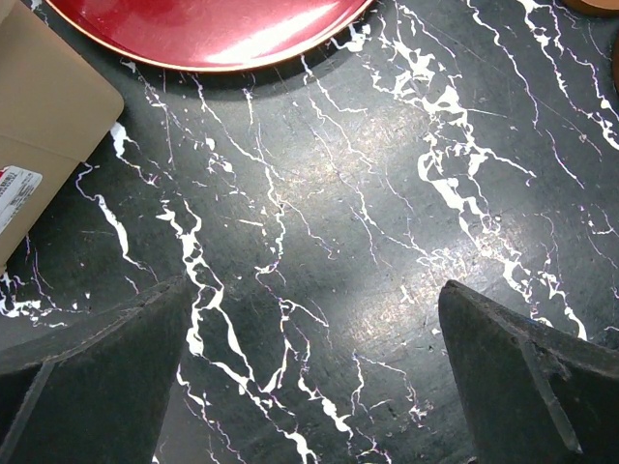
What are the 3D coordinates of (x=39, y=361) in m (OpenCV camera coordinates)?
(-0.049, 0.023, 0.076)

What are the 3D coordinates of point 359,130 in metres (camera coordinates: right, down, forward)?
(0.038, -0.076, 0.314)

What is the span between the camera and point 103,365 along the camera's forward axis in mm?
90

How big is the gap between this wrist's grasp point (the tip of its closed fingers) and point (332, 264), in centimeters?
16.3

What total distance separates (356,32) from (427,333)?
23.4 centimetres

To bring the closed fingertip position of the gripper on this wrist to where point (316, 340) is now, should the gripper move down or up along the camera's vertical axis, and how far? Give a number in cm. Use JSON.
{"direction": "down", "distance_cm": 6.2}

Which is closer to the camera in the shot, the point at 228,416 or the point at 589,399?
the point at 589,399

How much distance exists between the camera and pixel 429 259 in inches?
12.29

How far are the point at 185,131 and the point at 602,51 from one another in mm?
327

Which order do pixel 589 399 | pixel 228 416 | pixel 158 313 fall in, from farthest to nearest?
pixel 228 416 > pixel 158 313 > pixel 589 399

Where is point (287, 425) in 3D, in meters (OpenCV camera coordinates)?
(-0.016, 0.144, 0.308)

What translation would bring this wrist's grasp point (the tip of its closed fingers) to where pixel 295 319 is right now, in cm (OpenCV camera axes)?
(-1.2, 4.6, 16.1)

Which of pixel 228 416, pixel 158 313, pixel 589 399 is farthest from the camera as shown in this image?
pixel 228 416

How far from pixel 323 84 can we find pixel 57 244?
230 mm

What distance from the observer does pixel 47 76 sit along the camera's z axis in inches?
8.64

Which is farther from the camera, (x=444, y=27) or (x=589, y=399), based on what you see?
(x=444, y=27)

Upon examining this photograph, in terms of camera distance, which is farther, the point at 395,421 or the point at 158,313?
the point at 395,421

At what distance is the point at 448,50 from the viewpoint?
31.6 cm

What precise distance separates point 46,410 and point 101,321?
3.2 cm

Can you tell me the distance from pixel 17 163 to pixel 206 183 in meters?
0.115

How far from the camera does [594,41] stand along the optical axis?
0.317m

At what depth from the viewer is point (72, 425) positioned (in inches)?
3.14

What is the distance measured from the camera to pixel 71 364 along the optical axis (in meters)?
0.079

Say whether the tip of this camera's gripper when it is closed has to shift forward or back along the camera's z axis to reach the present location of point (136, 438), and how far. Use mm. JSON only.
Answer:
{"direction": "back", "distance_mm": 41}

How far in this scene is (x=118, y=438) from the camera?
9.8 cm

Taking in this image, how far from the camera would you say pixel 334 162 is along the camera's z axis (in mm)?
314

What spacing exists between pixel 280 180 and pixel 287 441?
0.194 m
